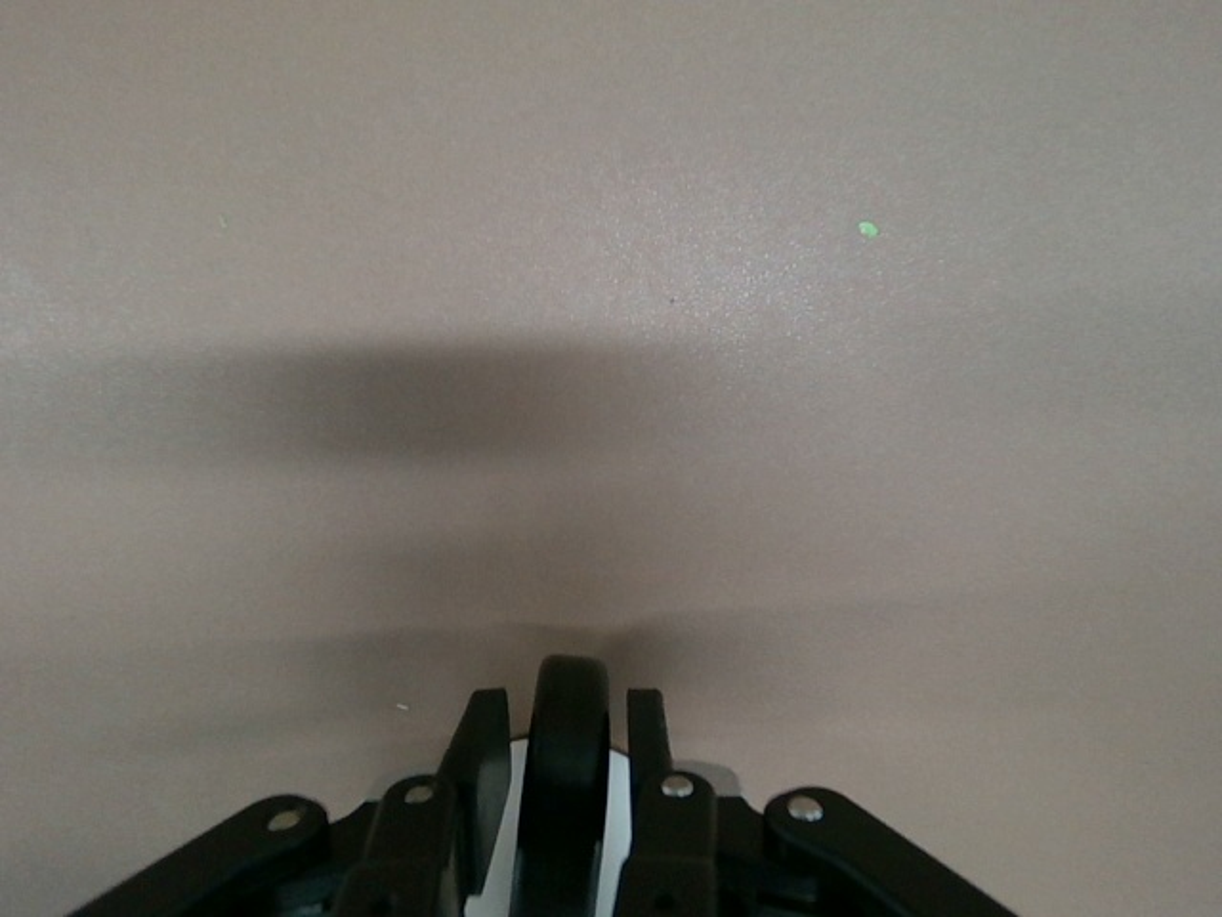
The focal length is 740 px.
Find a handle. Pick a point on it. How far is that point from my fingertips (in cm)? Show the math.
Where the fingertips would meet: pixel (567, 730), depth ≈ 16.4 cm
Handle: pixel (566, 784), depth ≈ 14.3 cm
Forward = object depth − fingertip depth = 14.3 − 16.4 = -2.1 cm
Right of the fingertips ≈ 0.1 cm
Down from the fingertips ≈ 0.3 cm
Straight-line distance = √(forward² + right² + down²) = √((-2.1)² + 0.1² + 0.3²) = 2.1 cm
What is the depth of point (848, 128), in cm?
17.7
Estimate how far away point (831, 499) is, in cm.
19.2
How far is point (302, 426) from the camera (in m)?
0.186
